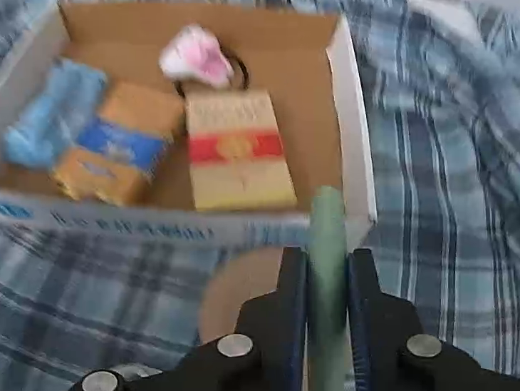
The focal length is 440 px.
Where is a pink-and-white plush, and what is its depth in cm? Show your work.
Location: (197, 53)
Opposite edges: (163, 48), (229, 60)
Span in pixels = sqrt((229 - 163)**2 + (60 - 48)**2) = 67 px
Real span ~ 4.9 cm
Depth = focal length * real span / span in pixels = 440 * 4.9 / 67 = 32.2 cm
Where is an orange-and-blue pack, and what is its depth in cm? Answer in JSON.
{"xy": [115, 153], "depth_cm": 23.8}
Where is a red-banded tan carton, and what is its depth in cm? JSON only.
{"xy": [236, 150], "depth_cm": 25.1}
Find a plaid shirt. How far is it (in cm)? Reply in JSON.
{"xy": [464, 171], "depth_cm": 29.4}
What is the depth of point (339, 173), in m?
0.281
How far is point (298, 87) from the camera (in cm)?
32.7
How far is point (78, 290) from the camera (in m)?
0.203
